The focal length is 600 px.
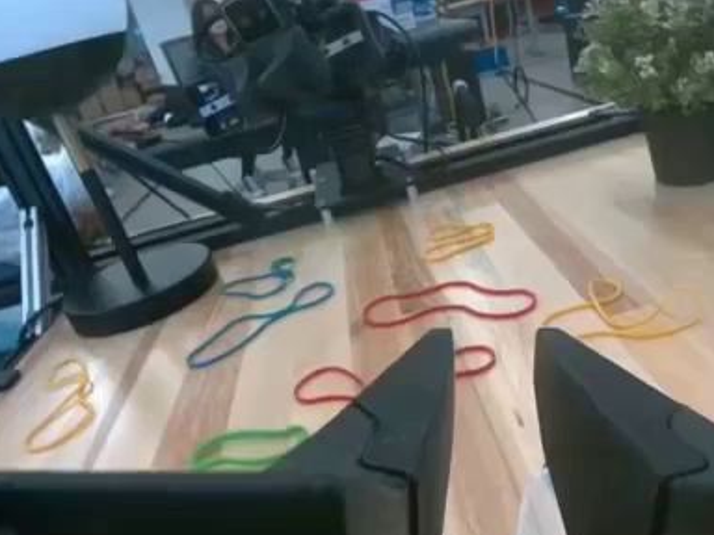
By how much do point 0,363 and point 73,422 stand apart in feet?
0.645

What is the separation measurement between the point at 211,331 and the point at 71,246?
284 mm

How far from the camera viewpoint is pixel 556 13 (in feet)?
14.472

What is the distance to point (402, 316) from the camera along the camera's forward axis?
486mm

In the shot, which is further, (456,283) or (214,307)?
(214,307)

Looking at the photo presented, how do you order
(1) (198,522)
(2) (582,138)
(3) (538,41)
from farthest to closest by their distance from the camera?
1. (3) (538,41)
2. (2) (582,138)
3. (1) (198,522)

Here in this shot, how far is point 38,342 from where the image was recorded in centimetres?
65.0

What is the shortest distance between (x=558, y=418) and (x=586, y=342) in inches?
12.61

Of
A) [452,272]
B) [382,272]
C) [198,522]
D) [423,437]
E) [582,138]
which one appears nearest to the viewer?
[198,522]

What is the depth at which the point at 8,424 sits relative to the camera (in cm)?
51.5

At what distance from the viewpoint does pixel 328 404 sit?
0.409m

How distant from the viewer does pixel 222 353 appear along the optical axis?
1.704ft

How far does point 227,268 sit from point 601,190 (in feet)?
1.353

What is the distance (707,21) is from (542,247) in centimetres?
22.6

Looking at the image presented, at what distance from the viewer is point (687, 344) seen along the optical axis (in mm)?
350

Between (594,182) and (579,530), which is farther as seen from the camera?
(594,182)

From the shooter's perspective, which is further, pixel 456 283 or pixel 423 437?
pixel 456 283

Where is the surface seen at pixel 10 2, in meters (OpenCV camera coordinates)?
(-0.272, -0.211, 0.509)

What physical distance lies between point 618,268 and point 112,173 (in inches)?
22.94

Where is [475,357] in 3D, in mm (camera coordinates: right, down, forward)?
(81, 61, 406)

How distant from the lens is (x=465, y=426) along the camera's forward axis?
349 mm

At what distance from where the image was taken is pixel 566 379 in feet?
0.274

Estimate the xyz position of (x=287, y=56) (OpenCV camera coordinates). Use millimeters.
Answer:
(-59, -184, 534)
